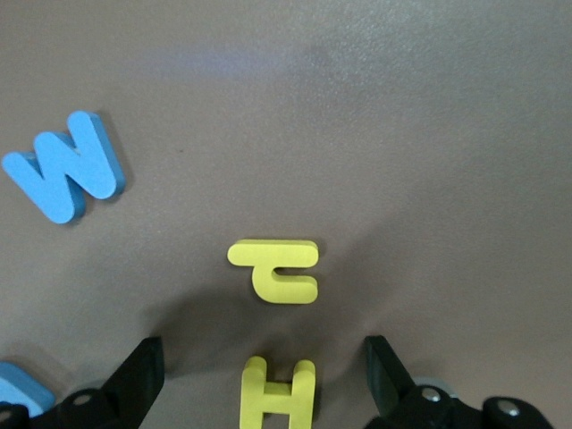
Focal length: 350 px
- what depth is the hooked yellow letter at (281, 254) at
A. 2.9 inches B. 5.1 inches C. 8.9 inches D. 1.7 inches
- B. 5.1 inches
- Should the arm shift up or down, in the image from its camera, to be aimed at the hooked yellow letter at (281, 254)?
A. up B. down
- A. up
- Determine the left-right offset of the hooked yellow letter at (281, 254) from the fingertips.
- right: 0.3 inches
